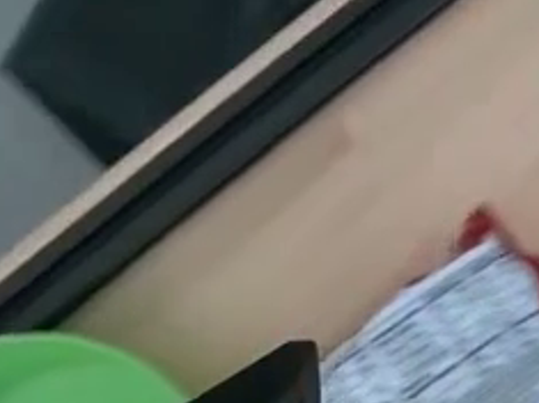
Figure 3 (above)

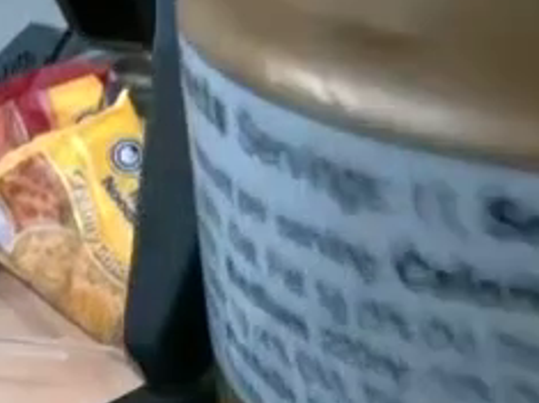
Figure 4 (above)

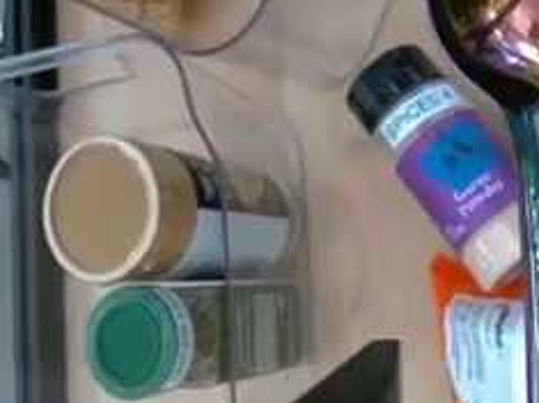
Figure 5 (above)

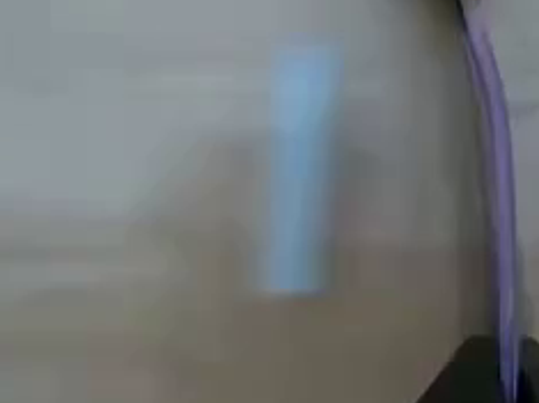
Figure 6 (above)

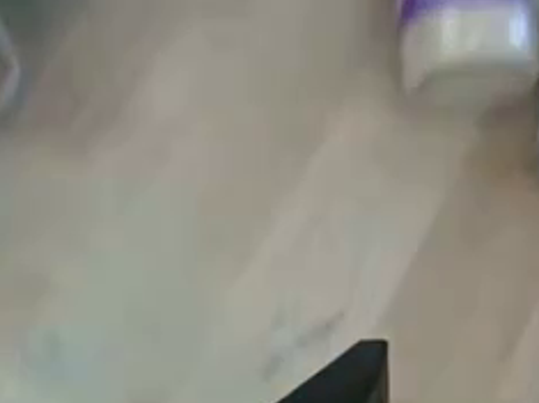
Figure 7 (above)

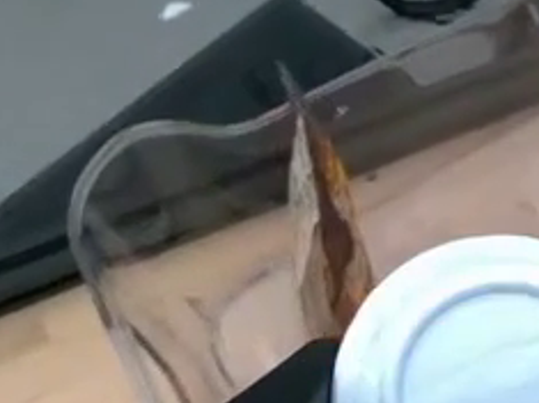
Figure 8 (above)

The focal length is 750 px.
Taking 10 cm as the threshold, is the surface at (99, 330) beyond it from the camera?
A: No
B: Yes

B: Yes

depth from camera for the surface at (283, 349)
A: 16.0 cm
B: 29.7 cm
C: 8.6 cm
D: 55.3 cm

B: 29.7 cm

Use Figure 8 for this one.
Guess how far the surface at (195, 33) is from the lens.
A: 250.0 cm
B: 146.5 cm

B: 146.5 cm

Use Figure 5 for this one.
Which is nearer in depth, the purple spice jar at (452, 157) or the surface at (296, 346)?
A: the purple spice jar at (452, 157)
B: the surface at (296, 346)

A: the purple spice jar at (452, 157)

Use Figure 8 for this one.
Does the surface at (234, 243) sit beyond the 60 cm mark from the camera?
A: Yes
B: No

B: No

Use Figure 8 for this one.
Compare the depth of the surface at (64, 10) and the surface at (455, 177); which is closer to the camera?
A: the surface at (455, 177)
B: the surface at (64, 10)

A: the surface at (455, 177)

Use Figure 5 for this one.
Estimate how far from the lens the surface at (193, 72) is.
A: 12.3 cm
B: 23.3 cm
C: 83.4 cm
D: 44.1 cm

D: 44.1 cm

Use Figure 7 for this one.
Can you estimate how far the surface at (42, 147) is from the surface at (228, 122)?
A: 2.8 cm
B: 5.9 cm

B: 5.9 cm

